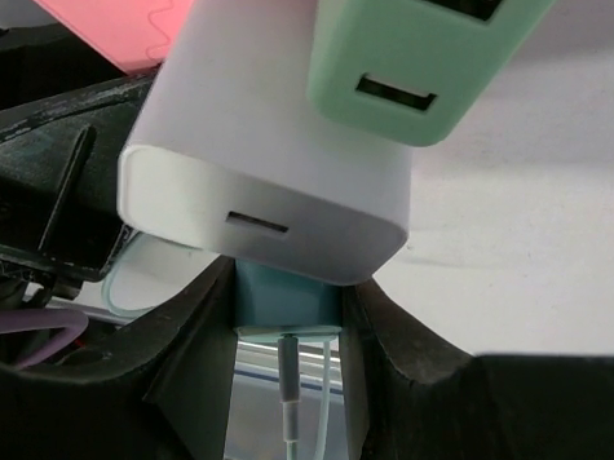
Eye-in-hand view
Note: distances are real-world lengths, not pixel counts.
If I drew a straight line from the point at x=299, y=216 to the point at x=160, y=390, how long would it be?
~3.7cm
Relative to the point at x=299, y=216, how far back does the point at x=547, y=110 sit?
~7.0cm
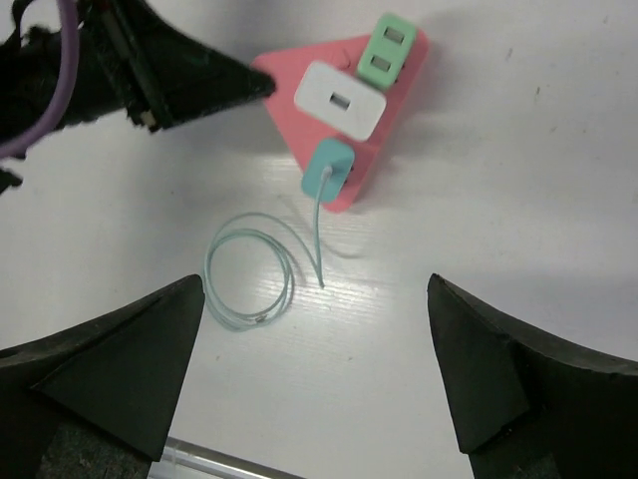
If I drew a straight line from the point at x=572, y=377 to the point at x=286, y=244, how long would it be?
~32.1cm
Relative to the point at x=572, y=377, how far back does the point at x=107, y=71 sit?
~18.9cm
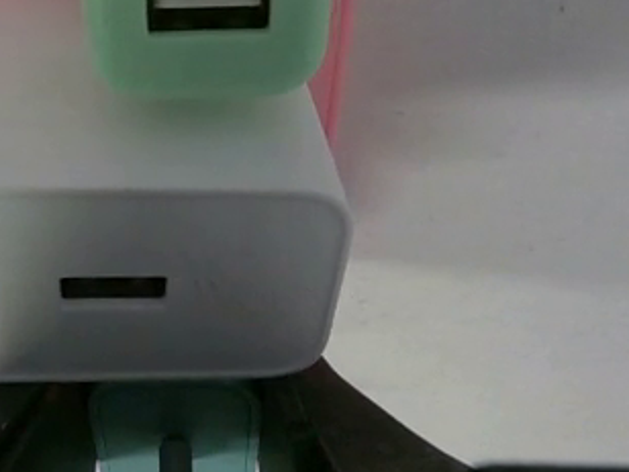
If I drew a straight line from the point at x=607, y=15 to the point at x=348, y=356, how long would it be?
~11.3cm
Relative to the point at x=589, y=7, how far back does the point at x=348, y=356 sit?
~7.4cm
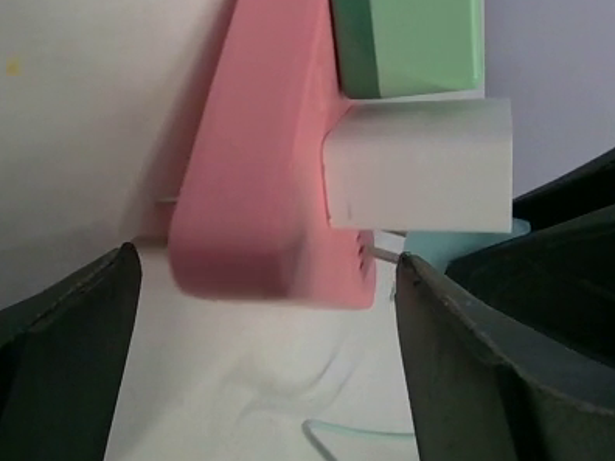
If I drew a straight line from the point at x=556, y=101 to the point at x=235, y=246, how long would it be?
~57.4cm
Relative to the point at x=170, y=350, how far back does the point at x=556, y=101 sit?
~43.9cm
